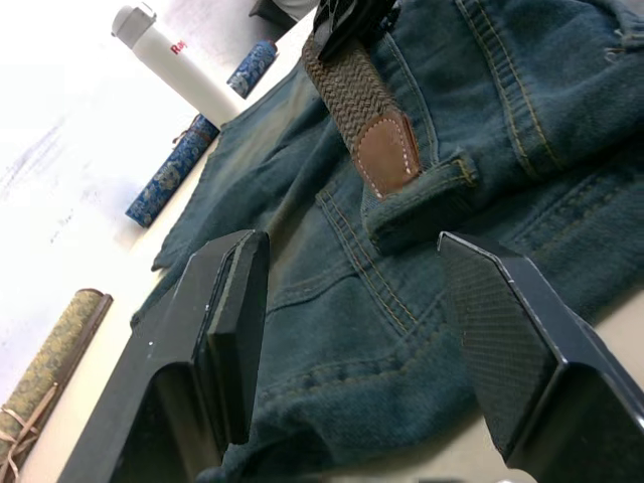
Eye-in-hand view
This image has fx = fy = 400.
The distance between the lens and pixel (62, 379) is 45.1 centimetres.
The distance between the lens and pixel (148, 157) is 71.4 centimetres.
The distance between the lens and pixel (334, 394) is 13.7 centimetres.
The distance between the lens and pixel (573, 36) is 15.0 centimetres.
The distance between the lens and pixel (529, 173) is 13.6 centimetres.
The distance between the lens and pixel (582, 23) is 14.5 centimetres.
